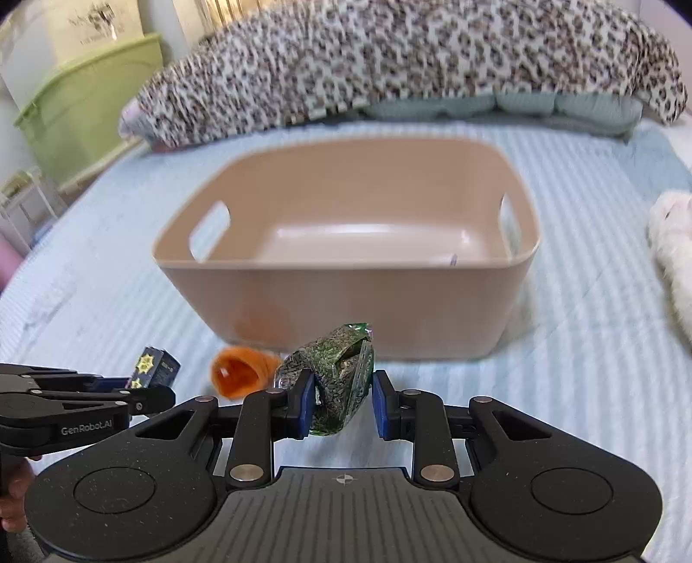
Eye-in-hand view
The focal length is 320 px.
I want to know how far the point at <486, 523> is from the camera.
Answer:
41 mm
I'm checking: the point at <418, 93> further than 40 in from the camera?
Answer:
No
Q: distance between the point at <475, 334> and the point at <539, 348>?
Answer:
77 mm
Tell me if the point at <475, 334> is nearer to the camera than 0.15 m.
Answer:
No
